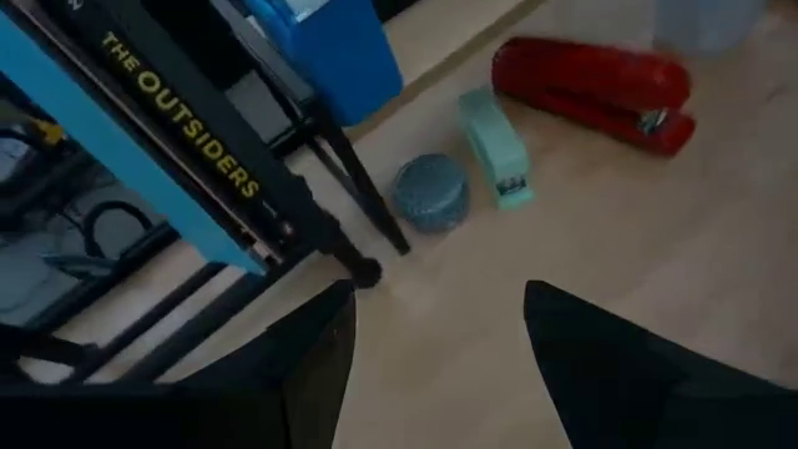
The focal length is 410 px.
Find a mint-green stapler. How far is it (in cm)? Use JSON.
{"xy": [496, 147], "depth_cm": 31.6}
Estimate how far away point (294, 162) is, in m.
0.454
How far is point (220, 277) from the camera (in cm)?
40.3
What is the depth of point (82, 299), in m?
0.429
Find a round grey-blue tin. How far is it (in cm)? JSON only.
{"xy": [432, 191], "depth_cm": 32.7}
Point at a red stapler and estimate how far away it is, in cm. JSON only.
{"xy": [596, 91], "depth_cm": 33.2}
